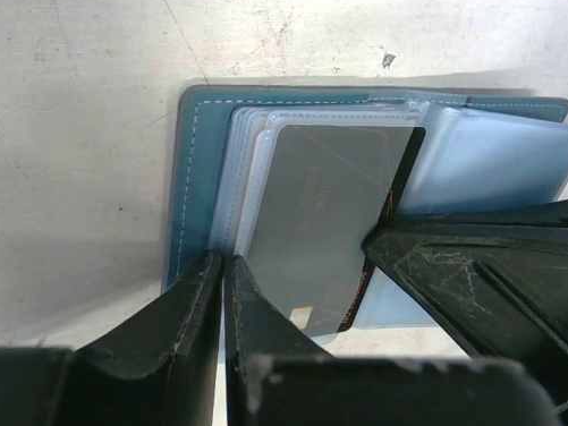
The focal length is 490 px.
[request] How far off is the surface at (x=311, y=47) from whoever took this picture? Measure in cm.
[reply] Approximately 13.7 cm.
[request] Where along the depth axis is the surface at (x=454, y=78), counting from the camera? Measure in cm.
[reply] 17.8 cm or so.
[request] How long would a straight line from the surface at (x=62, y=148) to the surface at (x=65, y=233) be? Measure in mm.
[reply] My estimate is 24 mm.
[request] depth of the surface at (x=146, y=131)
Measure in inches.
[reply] 4.8 in or so.
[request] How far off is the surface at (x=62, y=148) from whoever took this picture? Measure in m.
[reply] The camera is 0.111 m from the surface at (x=62, y=148).
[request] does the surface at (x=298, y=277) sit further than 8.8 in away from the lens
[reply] no
